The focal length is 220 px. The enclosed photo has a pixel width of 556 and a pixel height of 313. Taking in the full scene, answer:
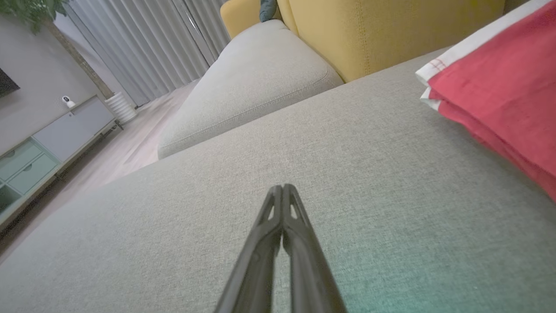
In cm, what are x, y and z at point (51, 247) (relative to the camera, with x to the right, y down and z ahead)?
(-34.4, 13.6, 30.6)

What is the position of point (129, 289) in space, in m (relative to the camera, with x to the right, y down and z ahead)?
(-0.130, 0.116, 0.178)

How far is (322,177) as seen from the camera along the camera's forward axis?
0.626ft

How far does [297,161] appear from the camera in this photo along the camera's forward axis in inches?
8.76

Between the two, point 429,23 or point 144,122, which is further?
point 144,122

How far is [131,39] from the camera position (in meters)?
3.245

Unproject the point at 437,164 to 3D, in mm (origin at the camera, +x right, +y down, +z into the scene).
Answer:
(118, 6, 159)

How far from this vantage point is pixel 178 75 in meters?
3.574

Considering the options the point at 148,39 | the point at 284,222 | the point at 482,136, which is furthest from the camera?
the point at 148,39

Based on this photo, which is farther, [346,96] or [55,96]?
[55,96]

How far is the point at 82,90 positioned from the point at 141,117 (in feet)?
2.478

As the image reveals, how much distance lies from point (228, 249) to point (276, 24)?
204.6 cm

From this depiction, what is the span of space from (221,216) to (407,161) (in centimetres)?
16.8

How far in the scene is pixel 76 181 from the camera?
6.292ft

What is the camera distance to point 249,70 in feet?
2.365

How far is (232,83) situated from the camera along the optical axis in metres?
0.673

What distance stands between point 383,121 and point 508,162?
0.342 feet

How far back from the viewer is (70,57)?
109.46 inches

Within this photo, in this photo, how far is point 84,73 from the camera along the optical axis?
9.502ft

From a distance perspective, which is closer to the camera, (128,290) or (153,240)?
(128,290)

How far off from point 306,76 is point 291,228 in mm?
541

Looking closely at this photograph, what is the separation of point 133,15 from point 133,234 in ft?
13.009

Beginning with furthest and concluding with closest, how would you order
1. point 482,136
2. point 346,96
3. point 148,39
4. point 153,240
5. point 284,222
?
point 148,39 → point 346,96 → point 153,240 → point 482,136 → point 284,222
